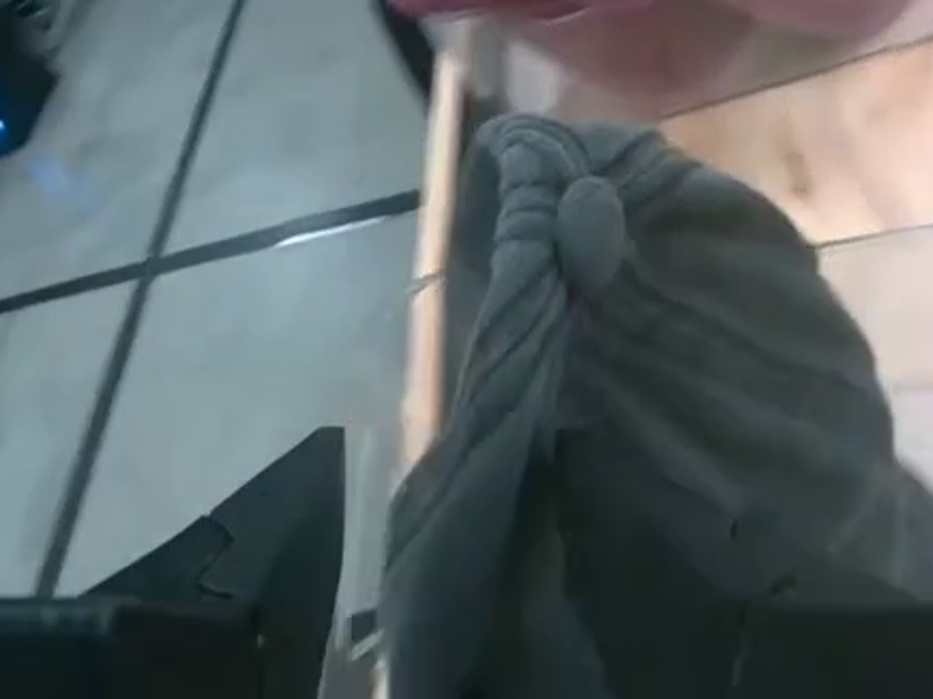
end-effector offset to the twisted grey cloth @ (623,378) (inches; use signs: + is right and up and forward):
1, 0, 0
